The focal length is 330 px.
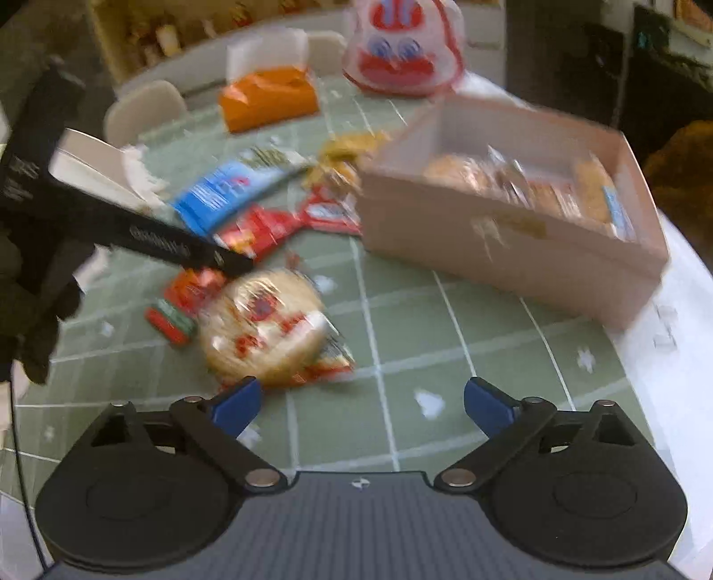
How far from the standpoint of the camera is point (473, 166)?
0.787 feet

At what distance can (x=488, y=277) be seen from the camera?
20.4 centimetres

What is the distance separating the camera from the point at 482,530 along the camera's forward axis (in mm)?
42

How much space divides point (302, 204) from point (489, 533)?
29.4 centimetres

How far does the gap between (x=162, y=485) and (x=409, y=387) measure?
0.462ft

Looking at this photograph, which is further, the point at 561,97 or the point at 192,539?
the point at 561,97

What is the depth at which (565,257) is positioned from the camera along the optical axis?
0.528ft

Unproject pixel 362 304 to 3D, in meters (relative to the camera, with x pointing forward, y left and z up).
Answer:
(0.213, -0.001, -0.002)

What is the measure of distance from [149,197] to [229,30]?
130.6 centimetres

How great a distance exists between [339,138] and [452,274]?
20.1 centimetres

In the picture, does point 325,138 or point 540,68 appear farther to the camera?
point 540,68

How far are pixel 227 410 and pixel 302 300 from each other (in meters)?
0.093

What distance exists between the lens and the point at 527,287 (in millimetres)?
191

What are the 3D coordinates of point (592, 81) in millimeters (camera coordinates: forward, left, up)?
(1390, -1491, 1418)

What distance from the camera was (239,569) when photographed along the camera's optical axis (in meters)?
0.034

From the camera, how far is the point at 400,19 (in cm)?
37.0

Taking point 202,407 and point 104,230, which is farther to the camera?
point 104,230

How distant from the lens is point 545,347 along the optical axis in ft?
0.570

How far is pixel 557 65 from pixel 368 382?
245.2cm

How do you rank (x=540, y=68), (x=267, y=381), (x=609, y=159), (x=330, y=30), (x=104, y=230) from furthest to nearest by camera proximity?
(x=540, y=68)
(x=330, y=30)
(x=609, y=159)
(x=267, y=381)
(x=104, y=230)

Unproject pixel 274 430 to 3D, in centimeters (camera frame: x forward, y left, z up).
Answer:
(16.6, 4.7, -6.9)

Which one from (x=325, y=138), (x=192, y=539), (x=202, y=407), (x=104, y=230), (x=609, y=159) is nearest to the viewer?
(x=192, y=539)

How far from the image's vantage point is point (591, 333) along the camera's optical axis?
0.569ft
